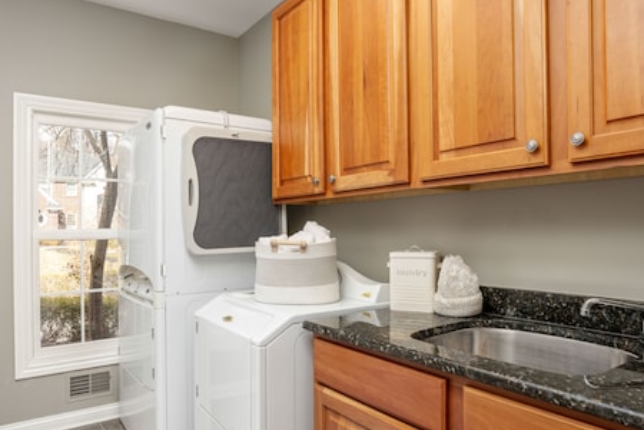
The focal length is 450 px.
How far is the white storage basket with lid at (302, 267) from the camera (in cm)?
198.2
